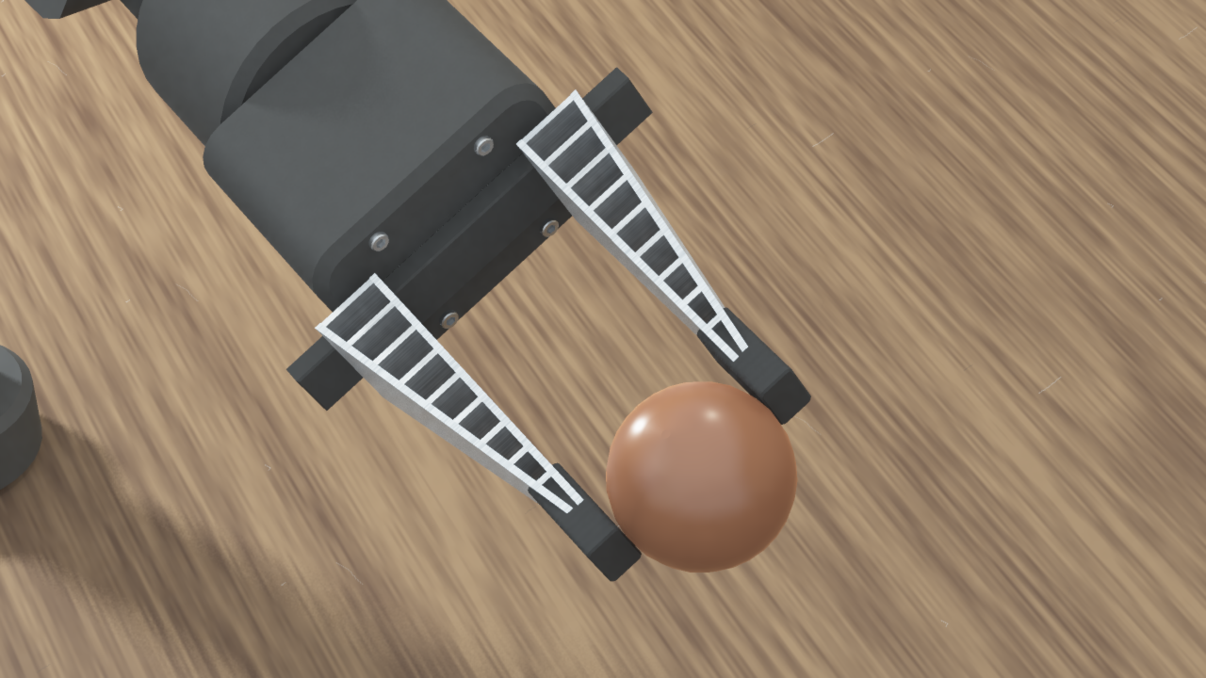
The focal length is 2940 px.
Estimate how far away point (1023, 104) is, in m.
1.432
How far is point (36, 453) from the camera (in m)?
1.241
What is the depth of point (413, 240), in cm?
71.1
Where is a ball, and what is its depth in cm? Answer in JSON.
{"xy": [701, 476], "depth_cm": 63.7}
